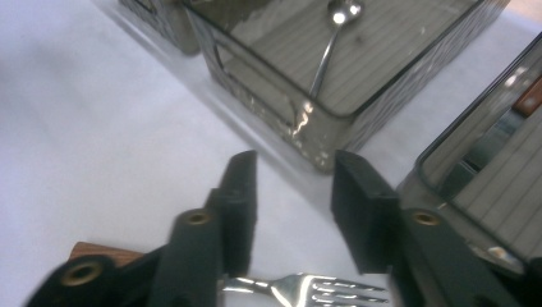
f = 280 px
**Please compare the point at 370,270 and the point at 473,137 and say which is nearer to the camera.**
The point at 370,270

**Can you tell how far the point at 371,154 is from the camera? I need it in centimetres.**
21.3 cm

**Guess how far the point at 350,100 is from the lens. I need it in centimetres.**
23.6 cm

**The point at 225,96 is how far from the camera? I need it in centimetres.**
24.9 cm

**distance from camera to the point at 313,182? I need it in centimetres.**
20.6 cm

